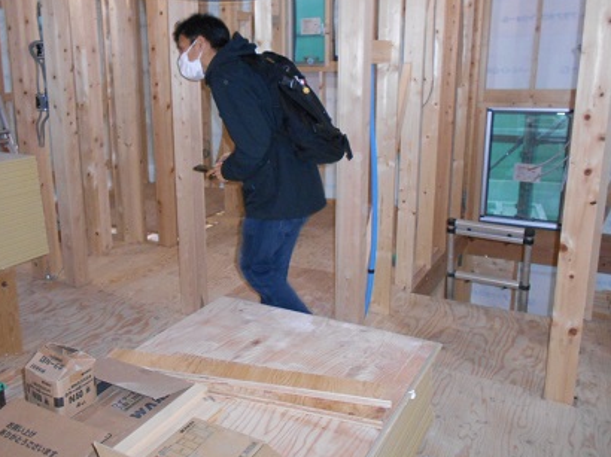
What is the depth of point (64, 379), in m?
1.506
